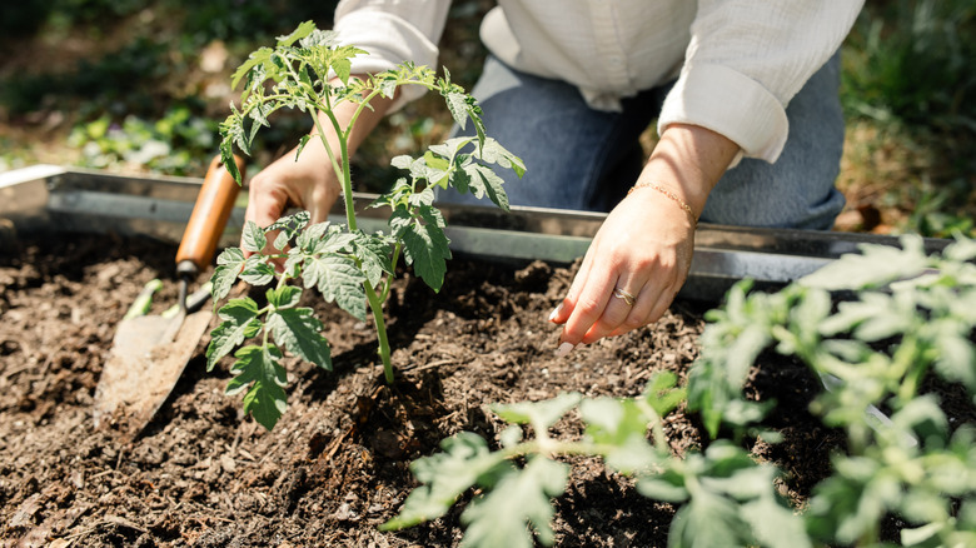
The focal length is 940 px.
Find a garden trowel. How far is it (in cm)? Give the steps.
Position in the image: (172, 330)
Opposite edges: (116, 428), (239, 160)
Apparent span = sqrt((239 - 116)**2 + (428 - 160)**2) = 295 px
Actual span ~ 27.9 cm
Distance from the camera = focal length * actual span / apparent span = 940 * 27.9 / 295 = 88.9 cm
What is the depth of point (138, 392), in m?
0.85
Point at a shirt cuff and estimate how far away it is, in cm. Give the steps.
Position in the image: (728, 110)
Opposite edges: (675, 86), (786, 135)
Apparent span = sqrt((786 - 675)**2 + (135 - 86)**2) = 121 px
Actual span ~ 10.2 cm
Distance from the camera = focal length * actual span / apparent span = 940 * 10.2 / 121 = 79.2 cm
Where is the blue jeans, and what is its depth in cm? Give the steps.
Position in the image: (616, 153)
Opposite edges: (469, 130), (837, 172)
Apparent span = sqrt((837 - 469)**2 + (172 - 130)**2) = 370 px
Actual span ~ 40.9 cm
Distance from the camera = focal length * actual span / apparent span = 940 * 40.9 / 370 = 103.9 cm
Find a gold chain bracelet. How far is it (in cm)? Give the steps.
Position in the image: (670, 195)
Opposite edges: (637, 183), (697, 219)
Apparent span = sqrt((697 - 637)**2 + (219 - 183)**2) = 70 px
Actual span ~ 5.6 cm
Distance from the camera = focal length * actual span / apparent span = 940 * 5.6 / 70 = 75.2 cm
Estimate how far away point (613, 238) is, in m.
0.72
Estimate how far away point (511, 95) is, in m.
1.08
